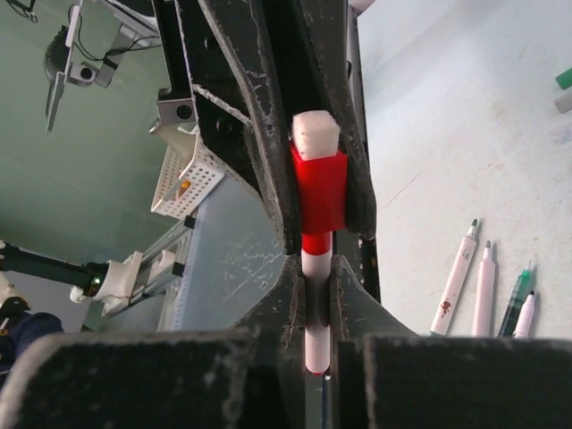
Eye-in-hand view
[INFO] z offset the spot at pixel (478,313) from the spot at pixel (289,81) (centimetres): 17.8
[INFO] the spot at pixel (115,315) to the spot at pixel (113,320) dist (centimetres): 1.6
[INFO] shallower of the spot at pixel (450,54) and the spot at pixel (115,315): spot at pixel (450,54)
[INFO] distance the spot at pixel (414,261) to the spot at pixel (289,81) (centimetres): 30.4
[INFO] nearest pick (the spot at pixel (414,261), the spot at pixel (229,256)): spot at pixel (414,261)
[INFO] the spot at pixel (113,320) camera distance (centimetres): 110.6
